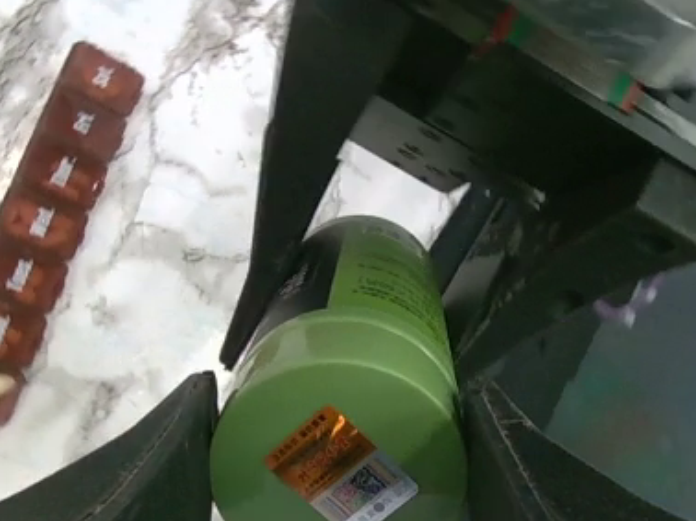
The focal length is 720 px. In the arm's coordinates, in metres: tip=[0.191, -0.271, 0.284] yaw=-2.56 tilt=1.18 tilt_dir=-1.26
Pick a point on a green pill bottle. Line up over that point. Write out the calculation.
Green pill bottle: at (337, 459)
Where the gripper would land: (346, 392)
Gap right in the image ≈ -0.007 m
Gap up in the image ≈ -0.014 m
Image right, in the arm's axes = (cos(yaw), sin(yaw)) = (cos(-2.56), sin(-2.56)) = (-0.836, -0.549)
Image up, in the arm's axes = (-sin(yaw), cos(yaw)) = (0.549, -0.836)
Move = gap right * image right + gap up * image up = -0.007 * (-0.836, -0.549) + (-0.014) * (0.549, -0.836) = (-0.002, 0.016) m
Target = tip + move = (0.191, -0.271) + (-0.002, 0.016) = (0.189, -0.255) m
Distance to move = sqrt((-0.002)^2 + 0.016^2) = 0.016 m
Lined up before moving (within 0.02 m)? 0.016 < 0.02, so yes
